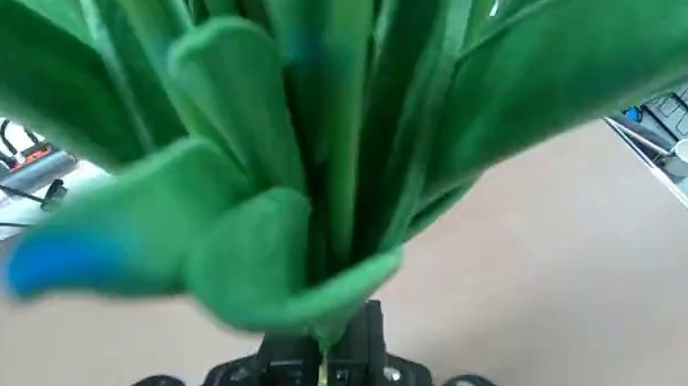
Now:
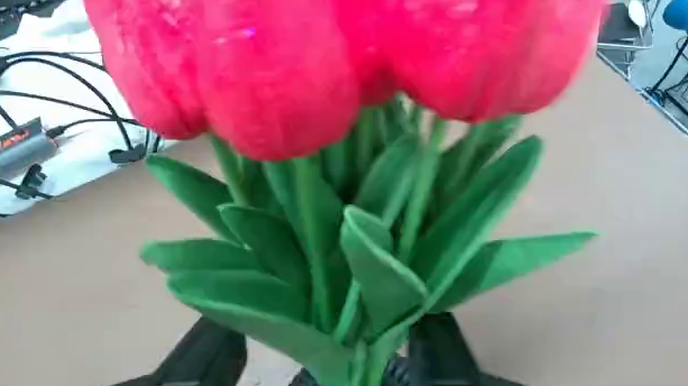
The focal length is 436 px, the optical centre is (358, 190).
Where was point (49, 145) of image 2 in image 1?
[70, 160]
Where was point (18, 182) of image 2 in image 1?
[42, 195]
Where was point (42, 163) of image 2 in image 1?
[62, 177]
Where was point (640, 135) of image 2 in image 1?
[606, 161]
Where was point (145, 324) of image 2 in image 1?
[163, 328]
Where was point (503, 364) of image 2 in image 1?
[480, 365]
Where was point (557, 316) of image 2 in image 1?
[528, 324]
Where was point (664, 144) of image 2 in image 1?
[628, 170]
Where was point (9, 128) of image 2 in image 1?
[32, 143]
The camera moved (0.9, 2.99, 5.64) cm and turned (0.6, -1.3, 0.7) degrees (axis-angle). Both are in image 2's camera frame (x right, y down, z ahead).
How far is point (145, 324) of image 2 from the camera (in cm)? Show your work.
Same point in image 1: (163, 328)
Lens distortion: small
Corrected for the turn = (163, 328) rotated by (-0.6, 1.3, -0.7) degrees = (176, 334)
Parallax in x = 176 − 145 = 31 px
Pixels from centre = 176 − 358 = -182 px
Depth = (focal length × move right − pixels from centre × move ahead) / parallax = (436 × 0.9 − (-182) × 5.64) / 31 = (392.4 − (-1026.48)) / 31 = 1418.88 / 31 = 45.8 cm
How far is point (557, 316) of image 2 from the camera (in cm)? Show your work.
Same point in image 1: (528, 324)
Lens distortion: small
Corrected for the turn = (528, 324) rotated by (-0.6, 1.3, -0.7) degrees = (542, 328)
Parallax in x = 542 − 557 = -15 px
Pixels from centre = 542 − 358 = 184 px
Depth = (focal length × move right − pixels from centre × move ahead) / parallax = (436 × 0.9 − 184 × 5.64) / (-15) = (392.4 − 1037.76) / (-15) = -645.36 / (-15) = 43.0 cm
